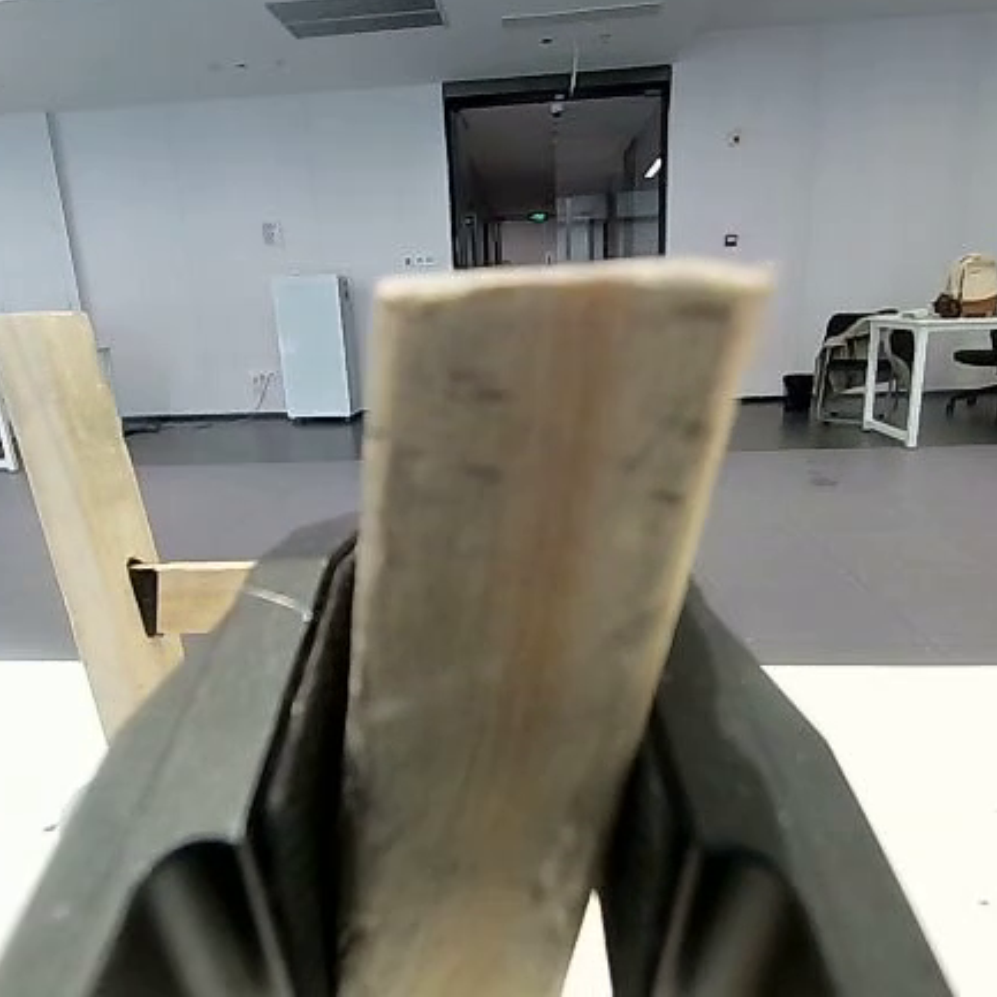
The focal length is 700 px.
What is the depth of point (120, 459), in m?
0.238
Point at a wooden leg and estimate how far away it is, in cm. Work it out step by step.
Position in the image: (553, 404)
Edge pixels: (356, 616), (668, 639)
Span in pixels = √((668 - 356)² + (639 - 616)²) = 313 px
Real span ≈ 2.7 cm
Distance = focal length × real span / span in pixels = 700 × 2.7 / 313 = 6.0 cm
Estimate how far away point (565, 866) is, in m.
0.066
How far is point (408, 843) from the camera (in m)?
0.065
